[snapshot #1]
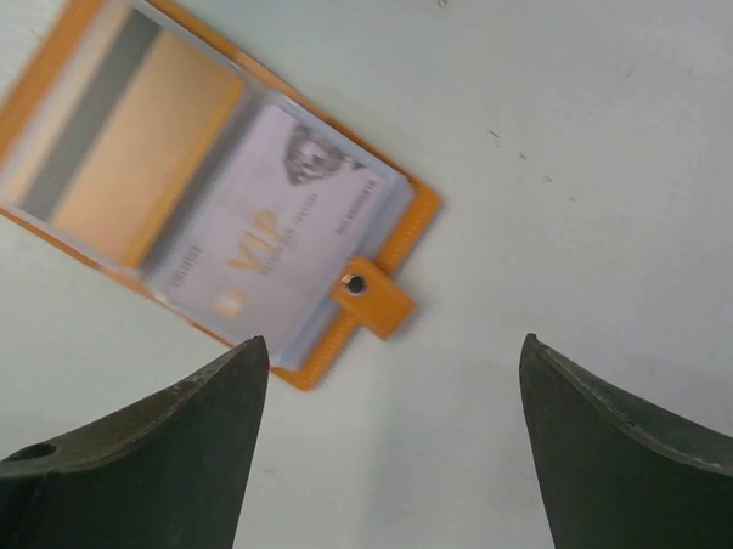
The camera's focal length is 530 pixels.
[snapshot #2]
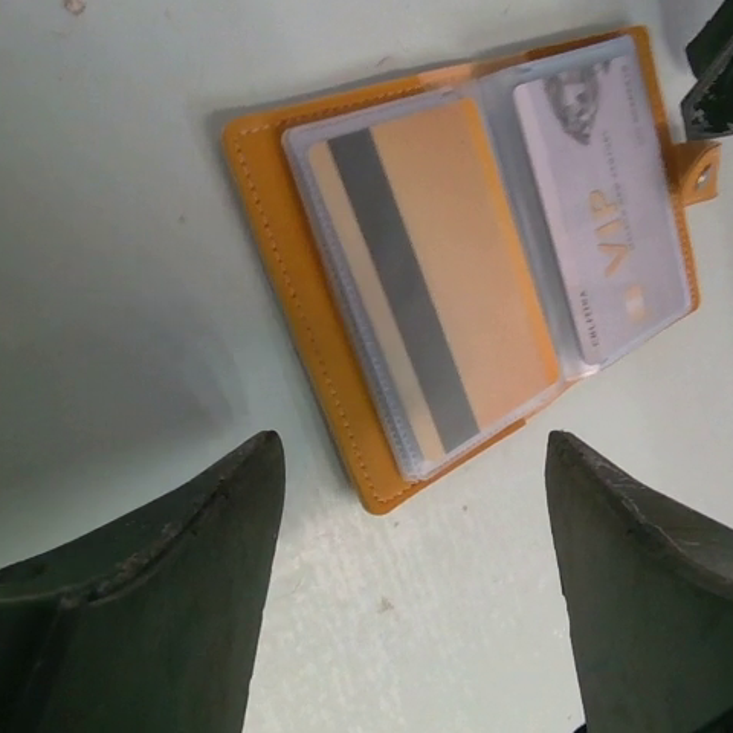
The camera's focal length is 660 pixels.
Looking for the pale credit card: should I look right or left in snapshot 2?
right

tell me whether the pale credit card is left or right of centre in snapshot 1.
left

